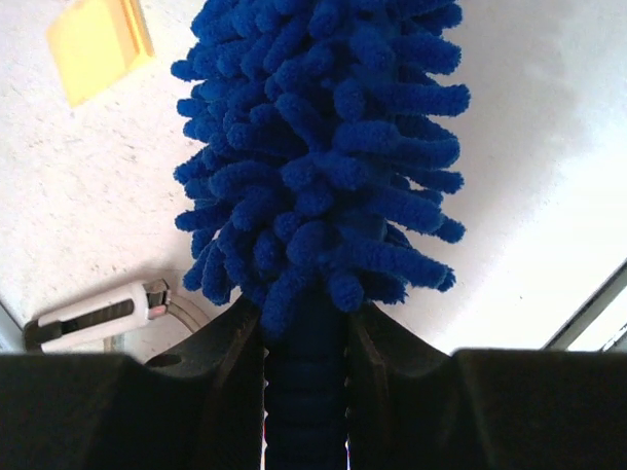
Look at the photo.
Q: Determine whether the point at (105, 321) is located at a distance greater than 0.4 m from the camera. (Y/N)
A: N
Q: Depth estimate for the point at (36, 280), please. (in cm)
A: Approximately 29.7 cm
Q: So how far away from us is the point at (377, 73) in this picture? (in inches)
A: Approximately 3.8 in
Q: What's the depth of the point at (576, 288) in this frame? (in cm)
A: Approximately 17.0 cm
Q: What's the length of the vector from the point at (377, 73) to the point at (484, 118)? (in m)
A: Approximately 0.098 m
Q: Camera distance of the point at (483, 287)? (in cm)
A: Approximately 18.3 cm
